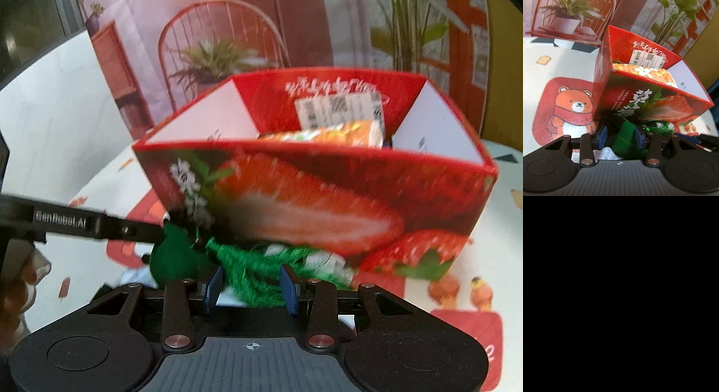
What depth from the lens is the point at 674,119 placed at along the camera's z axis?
26.8 cm

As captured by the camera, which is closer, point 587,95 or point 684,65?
point 587,95

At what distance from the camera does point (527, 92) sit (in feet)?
0.630

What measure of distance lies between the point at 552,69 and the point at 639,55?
0.276 m

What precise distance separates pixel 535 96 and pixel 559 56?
16.9cm

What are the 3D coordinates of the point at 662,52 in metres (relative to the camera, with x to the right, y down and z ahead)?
(0.148, -0.162, 0.358)

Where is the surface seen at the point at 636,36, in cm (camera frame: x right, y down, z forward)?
(4.9, -18.9, 30.8)

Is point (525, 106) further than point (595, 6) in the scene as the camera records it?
No

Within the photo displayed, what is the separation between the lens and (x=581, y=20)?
43.2cm

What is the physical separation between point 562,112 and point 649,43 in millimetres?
322

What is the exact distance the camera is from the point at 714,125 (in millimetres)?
441

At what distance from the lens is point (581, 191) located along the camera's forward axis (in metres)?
0.035

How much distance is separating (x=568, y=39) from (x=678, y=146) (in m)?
0.638

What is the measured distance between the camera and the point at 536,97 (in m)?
0.197

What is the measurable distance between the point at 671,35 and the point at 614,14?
328mm

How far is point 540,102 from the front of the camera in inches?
7.69

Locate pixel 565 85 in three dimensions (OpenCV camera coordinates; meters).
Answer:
(-0.134, -0.031, 0.250)

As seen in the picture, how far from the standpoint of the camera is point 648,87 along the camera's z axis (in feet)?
0.539

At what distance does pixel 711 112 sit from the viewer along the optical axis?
51.1 centimetres

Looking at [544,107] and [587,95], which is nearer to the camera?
[544,107]

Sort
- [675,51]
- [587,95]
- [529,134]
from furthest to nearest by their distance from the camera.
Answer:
[675,51]
[587,95]
[529,134]

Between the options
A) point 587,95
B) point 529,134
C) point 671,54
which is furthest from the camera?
point 671,54

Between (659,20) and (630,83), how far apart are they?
0.524 metres
